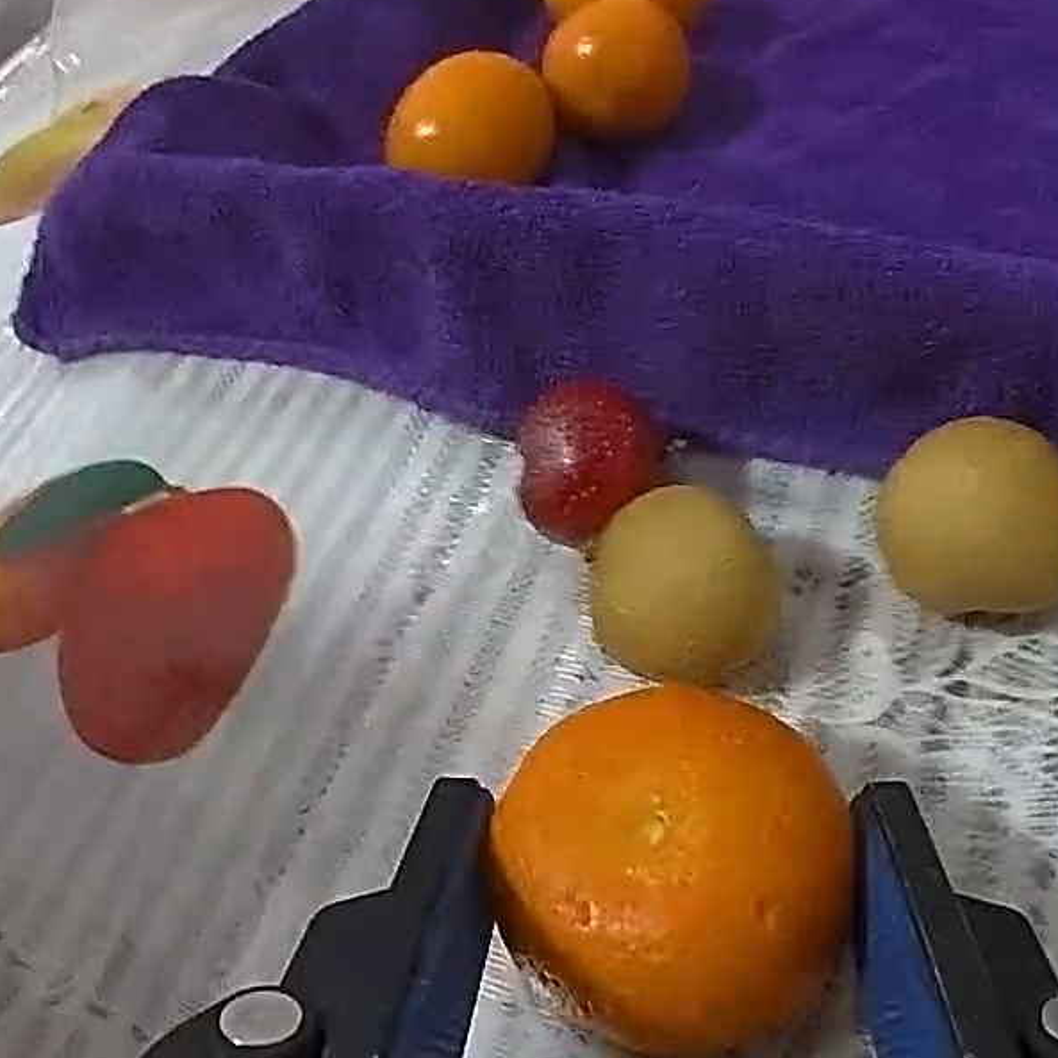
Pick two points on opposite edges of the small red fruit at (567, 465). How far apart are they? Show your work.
Real span ≈ 2.1 cm
Edges: (520, 504), (641, 407)
Apparent span = √((641 - 520)² + (504 - 407)²) = 155 px
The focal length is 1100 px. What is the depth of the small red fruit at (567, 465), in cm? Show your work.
Depth = focal length × real span / apparent span = 1100 × 2.1 / 155 = 14.9 cm
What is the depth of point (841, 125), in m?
0.21
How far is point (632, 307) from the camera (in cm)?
15.5
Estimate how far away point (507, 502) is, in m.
0.17
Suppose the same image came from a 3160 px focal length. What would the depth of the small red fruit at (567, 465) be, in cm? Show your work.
Depth = focal length × real span / apparent span = 3160 × 2.1 / 155 = 42.8 cm
